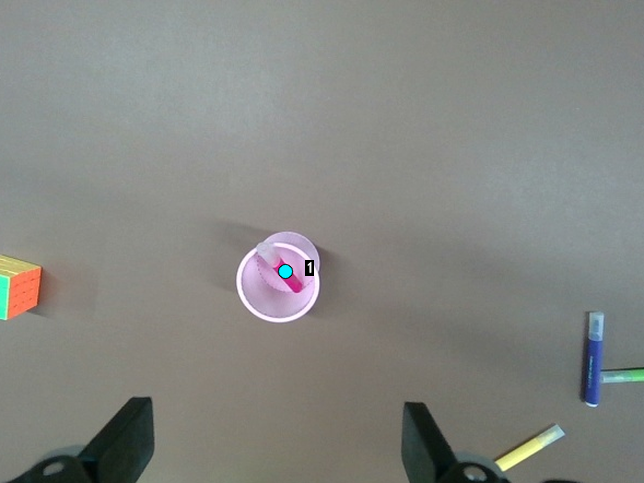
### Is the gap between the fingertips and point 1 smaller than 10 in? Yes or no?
no

